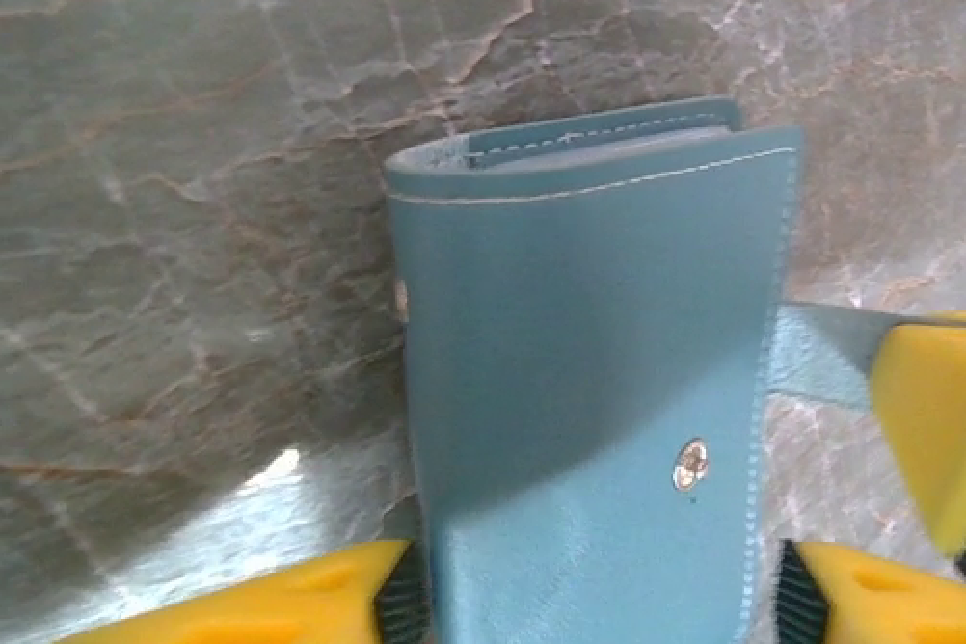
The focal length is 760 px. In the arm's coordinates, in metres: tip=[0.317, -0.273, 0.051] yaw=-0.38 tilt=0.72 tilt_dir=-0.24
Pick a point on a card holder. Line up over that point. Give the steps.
Card holder: pixel (583, 413)
Where the gripper would land: (537, 528)
Offset right in the picture: about 0.008 m
Offset up in the picture: about 0.014 m
Picture right, in the arm's axes = (cos(yaw), sin(yaw)) = (cos(-0.38), sin(-0.38)) = (0.929, -0.371)
Picture up, in the arm's axes = (-sin(yaw), cos(yaw)) = (0.371, 0.929)
Move = offset right * picture right + offset up * picture up = 0.008 * (0.929, -0.371) + 0.014 * (0.371, 0.929) = (0.013, 0.010) m
Goal = tip + move = (0.317, -0.273) + (0.013, 0.010) = (0.330, -0.263) m
Distance to move = sqrt(0.013^2 + 0.010^2) = 0.016 m
Lined up before moving (within 0.02 m)? 0.016 < 0.02, so yes
